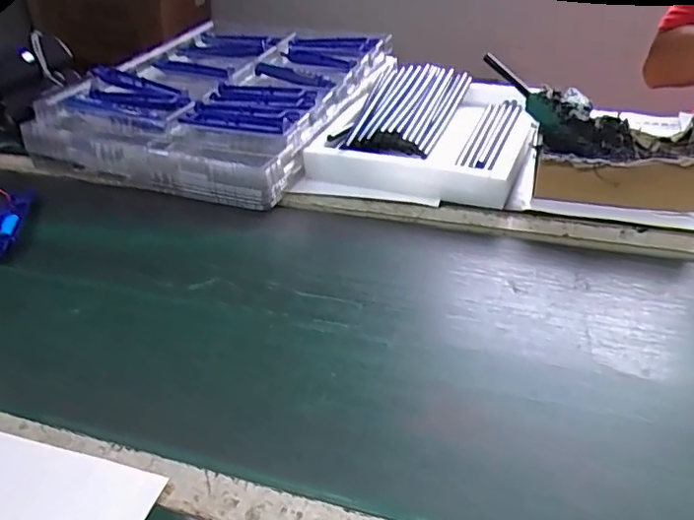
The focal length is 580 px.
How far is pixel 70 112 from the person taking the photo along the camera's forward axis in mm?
947

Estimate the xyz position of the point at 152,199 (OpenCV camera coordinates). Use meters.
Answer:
(-0.284, -0.088, 0.839)

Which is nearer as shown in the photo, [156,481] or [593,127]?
[156,481]

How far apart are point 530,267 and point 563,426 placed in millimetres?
230

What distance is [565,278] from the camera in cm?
64.0

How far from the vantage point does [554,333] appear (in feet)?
1.861

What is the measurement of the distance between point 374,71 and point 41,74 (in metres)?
0.646

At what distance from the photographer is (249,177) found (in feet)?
2.543

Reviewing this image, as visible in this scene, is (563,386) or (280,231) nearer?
(563,386)

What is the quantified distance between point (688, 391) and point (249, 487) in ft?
1.246

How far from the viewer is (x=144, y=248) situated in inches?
35.46

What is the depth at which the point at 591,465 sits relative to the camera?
0.439 metres

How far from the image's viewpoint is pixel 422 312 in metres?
0.600

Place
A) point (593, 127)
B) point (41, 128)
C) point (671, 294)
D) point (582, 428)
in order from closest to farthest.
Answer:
point (582, 428)
point (671, 294)
point (593, 127)
point (41, 128)

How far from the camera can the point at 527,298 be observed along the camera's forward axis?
2.009ft

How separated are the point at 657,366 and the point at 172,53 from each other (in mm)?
1060

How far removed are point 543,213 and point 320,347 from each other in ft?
1.194

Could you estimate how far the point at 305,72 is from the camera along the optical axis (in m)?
1.068

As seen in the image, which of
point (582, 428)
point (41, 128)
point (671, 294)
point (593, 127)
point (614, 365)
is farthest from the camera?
point (41, 128)

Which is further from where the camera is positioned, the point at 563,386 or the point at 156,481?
the point at 563,386

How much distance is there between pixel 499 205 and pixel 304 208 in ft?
0.861

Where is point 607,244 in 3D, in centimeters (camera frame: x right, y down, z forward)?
(31.1, -1.8, 68.6)

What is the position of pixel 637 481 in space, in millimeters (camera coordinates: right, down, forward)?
(214, 163, 426)
